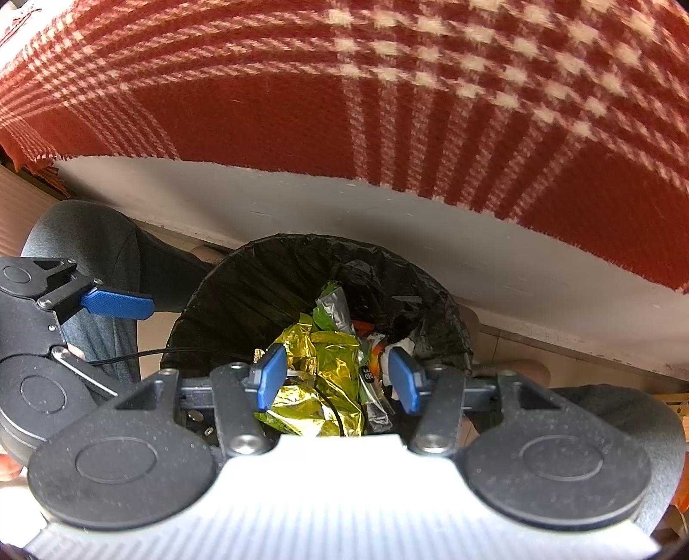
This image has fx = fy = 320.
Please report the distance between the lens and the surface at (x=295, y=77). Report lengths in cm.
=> Somewhere near 10.4 centimeters.
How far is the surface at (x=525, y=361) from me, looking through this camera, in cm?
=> Depth: 58.6 centimeters.
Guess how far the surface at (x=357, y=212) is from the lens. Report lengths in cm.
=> It's 32.5 centimeters away.
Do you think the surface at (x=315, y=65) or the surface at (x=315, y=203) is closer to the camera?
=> Closer: the surface at (x=315, y=65)
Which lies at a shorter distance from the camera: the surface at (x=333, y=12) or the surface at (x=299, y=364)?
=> The surface at (x=333, y=12), it seems.
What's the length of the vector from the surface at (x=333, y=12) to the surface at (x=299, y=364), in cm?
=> 35.1 centimeters or so.
